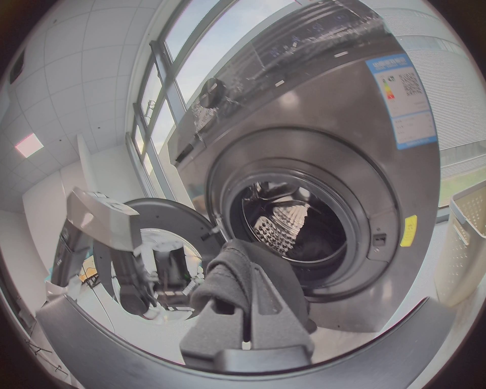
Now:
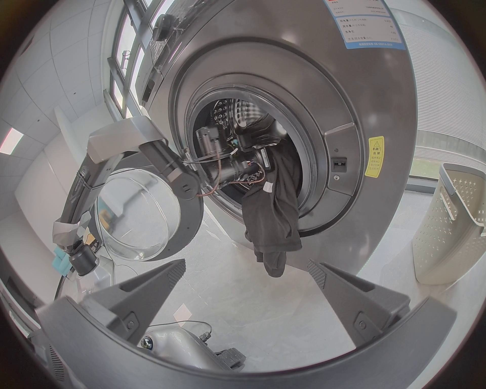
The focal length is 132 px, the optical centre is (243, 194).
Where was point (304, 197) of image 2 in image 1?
[347, 268]
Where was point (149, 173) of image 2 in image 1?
[179, 237]
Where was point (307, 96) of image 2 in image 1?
[358, 186]
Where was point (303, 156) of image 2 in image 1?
[349, 235]
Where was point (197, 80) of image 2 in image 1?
[245, 157]
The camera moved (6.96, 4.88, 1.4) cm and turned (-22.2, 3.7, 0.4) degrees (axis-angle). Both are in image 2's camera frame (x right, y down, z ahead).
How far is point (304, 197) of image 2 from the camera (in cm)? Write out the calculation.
Same point in image 1: (347, 268)
Lens distortion: too large to triangulate
Depth by eye ~ 22.4 cm
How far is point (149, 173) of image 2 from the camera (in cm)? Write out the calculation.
Same point in image 1: (179, 237)
Lens distortion: too large to triangulate
Depth by eye ~ 32.9 cm
